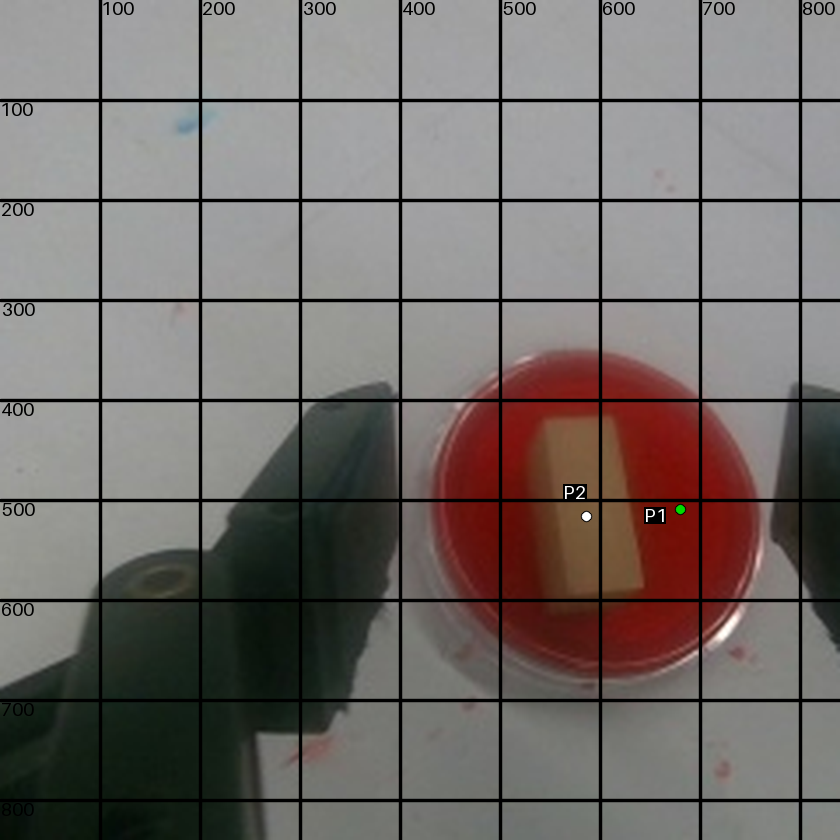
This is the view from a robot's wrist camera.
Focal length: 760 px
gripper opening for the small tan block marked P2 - 0.8 in
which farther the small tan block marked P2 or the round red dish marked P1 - the round red dish
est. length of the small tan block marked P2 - 1.5 in
